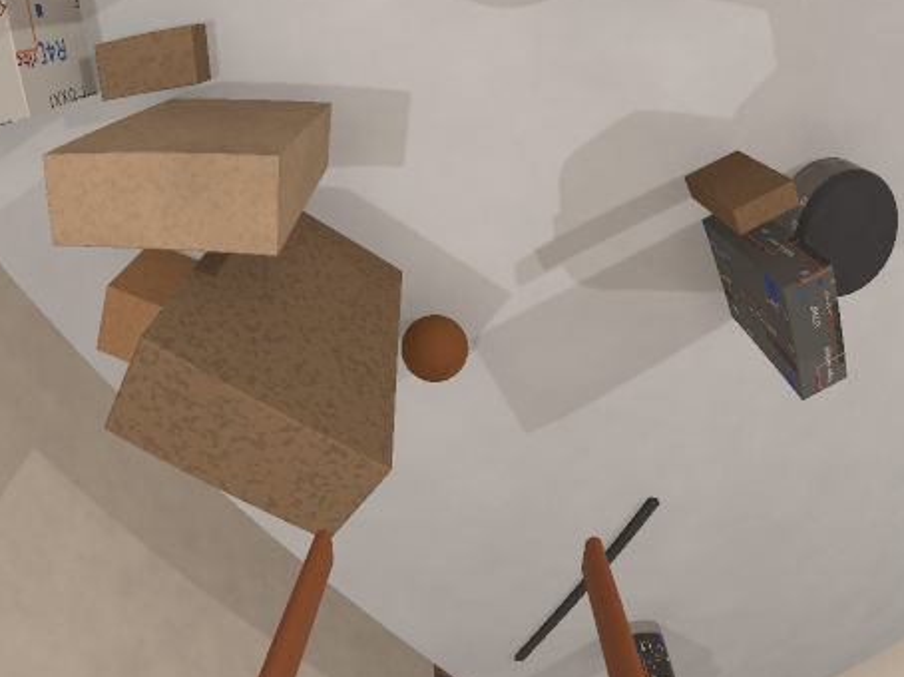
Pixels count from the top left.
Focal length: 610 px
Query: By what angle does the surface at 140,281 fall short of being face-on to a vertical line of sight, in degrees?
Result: roughly 90 degrees
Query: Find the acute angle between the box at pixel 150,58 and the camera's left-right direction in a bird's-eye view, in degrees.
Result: roughly 1 degree
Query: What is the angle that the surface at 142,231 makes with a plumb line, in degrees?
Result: roughly 90 degrees
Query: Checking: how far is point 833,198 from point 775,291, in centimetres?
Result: roughly 9.4cm
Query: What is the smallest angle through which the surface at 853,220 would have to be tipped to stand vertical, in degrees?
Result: roughly 90 degrees
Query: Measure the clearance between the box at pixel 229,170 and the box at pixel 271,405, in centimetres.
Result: roughly 1.3cm
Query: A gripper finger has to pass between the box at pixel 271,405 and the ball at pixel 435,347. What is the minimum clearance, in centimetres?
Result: roughly 1.9cm
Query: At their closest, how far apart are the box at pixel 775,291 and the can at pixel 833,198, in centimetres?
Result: roughly 1.2cm
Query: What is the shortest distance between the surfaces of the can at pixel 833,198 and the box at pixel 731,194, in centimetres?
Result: roughly 3.0cm
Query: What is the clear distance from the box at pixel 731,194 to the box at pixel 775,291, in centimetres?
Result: roughly 1.6cm
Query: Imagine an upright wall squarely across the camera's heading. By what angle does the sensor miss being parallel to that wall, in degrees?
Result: roughly 60 degrees
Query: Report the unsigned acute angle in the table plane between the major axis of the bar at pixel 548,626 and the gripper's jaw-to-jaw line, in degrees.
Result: roughly 69 degrees
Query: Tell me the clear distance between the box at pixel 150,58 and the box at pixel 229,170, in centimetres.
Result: roughly 0.7cm
